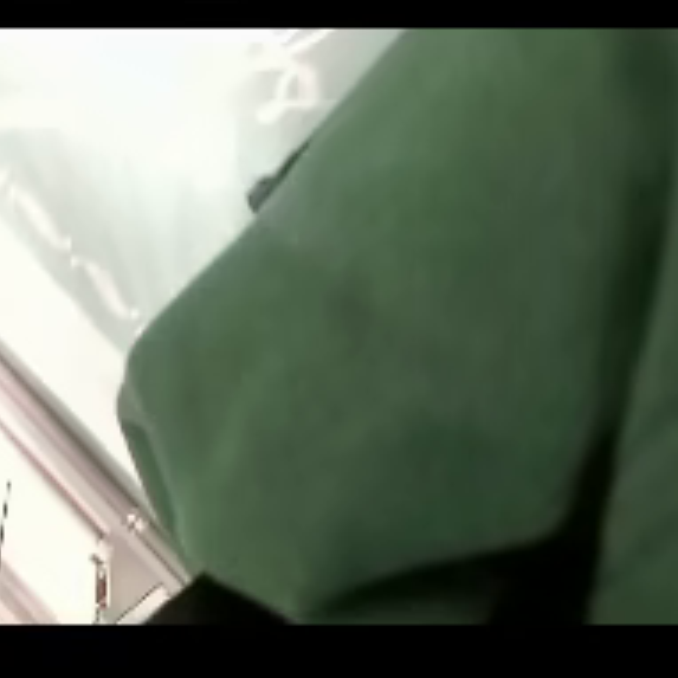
Can you tell how far pixel [58, 456] is from the camera? Roughly is fine. Spell it out. Thirty-eight centimetres
Looking at this photo, what's the depth of pixel [207, 72]? Roughly is fine. Spell it out. Twenty-four centimetres
For this image, determine the depth of pixel [200, 189]. Roughly is fine. Spell it out. Twenty-six centimetres
